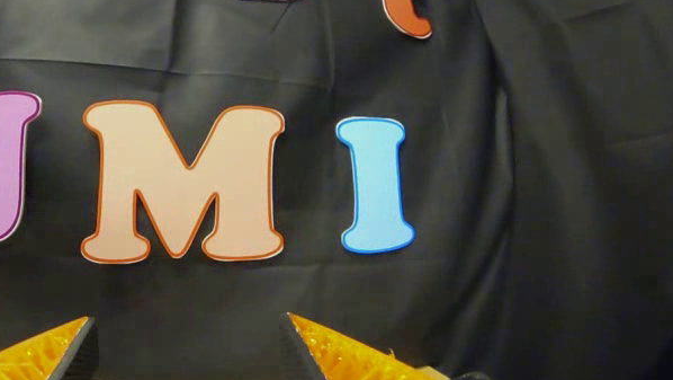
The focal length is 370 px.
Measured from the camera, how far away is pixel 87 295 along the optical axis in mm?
522

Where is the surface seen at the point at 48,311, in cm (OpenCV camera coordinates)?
(-50.8, 28.4, 48.7)

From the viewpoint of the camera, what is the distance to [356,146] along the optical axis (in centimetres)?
77.7

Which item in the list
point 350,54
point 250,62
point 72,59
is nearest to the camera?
point 72,59

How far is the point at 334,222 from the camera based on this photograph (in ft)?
2.42

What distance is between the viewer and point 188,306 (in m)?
0.60

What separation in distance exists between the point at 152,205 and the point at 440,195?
644 mm

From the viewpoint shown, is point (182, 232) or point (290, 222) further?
point (290, 222)

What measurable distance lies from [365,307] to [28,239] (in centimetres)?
69.1

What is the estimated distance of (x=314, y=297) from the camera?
0.70 metres

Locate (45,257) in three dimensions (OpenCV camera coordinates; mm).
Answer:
(-507, 156, 487)

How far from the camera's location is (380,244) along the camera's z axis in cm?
77.0

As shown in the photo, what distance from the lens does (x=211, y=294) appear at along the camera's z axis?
62.1 cm

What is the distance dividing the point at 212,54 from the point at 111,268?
0.52 metres

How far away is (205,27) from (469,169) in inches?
29.36

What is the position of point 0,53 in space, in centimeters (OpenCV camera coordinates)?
(-62.9, -31.4, 43.0)

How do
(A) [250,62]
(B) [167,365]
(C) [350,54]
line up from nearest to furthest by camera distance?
1. (B) [167,365]
2. (A) [250,62]
3. (C) [350,54]

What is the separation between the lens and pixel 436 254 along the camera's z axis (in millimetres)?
826

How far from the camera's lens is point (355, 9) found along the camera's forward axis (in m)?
0.86

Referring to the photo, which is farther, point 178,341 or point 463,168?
point 463,168

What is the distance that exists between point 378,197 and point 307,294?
26.8cm

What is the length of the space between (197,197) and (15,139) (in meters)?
0.37

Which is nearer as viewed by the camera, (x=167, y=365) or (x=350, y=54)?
(x=167, y=365)
